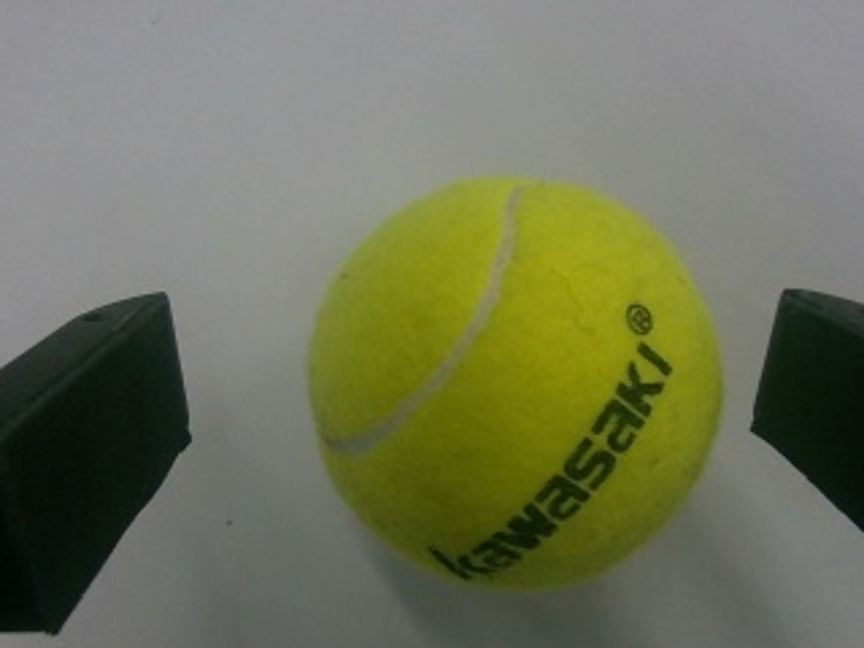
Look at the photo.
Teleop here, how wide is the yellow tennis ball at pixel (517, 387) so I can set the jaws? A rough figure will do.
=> approx. 6 cm
